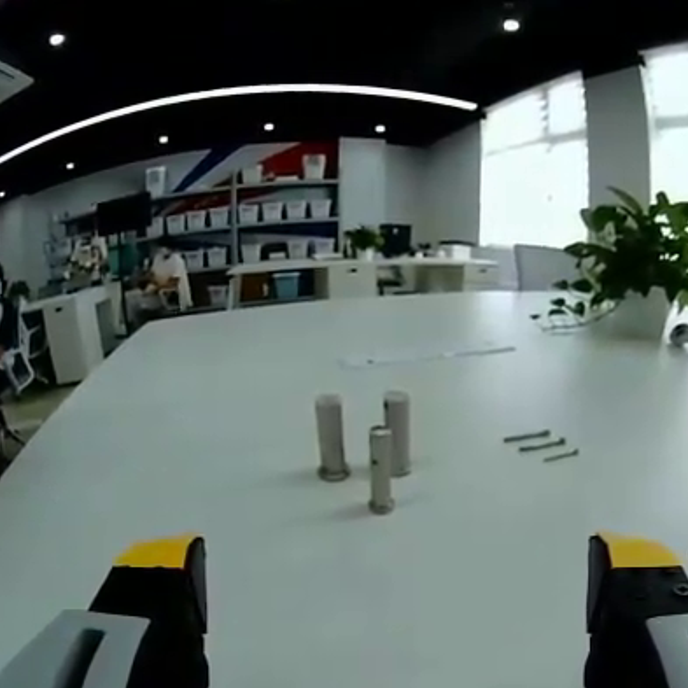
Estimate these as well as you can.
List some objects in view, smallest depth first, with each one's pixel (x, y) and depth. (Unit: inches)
metal cylinder: [380, 438]; 9.0 in
metal cylinder: [396, 405]; 10.5 in
metal cylinder: [333, 466]; 10.9 in
gray office chair: [538, 268]; 63.9 in
green potted plant: [363, 242]; 132.1 in
white storage bin: [217, 256]; 181.1 in
white storage bin: [272, 210]; 182.9 in
white storage bin: [314, 165]; 186.4 in
white storage bin: [296, 209]; 187.5 in

